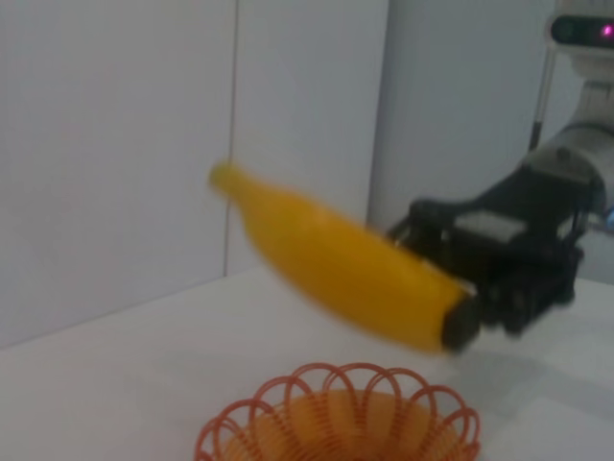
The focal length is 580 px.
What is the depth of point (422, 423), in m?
0.350
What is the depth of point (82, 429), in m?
0.373
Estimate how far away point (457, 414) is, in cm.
34.0
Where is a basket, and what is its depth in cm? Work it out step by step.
Pixel: (338, 420)
Opposite edges: (222, 412), (476, 412)
Size in pixels = 476 - 222 = 254 px
Actual size ≈ 14.0 cm
Distance = focal length * actual size / size in pixels = 580 * 14.0 / 254 = 32.0 cm
